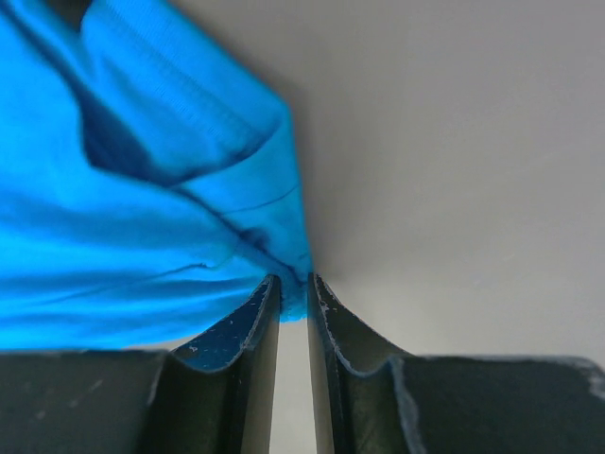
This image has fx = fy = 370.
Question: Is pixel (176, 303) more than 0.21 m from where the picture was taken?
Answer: no

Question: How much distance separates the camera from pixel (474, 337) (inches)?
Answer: 6.2 in

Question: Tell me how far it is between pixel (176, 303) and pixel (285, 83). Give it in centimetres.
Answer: 9.5 cm

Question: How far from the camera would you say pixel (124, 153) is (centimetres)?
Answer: 12.7 cm

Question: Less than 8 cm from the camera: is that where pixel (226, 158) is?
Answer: no

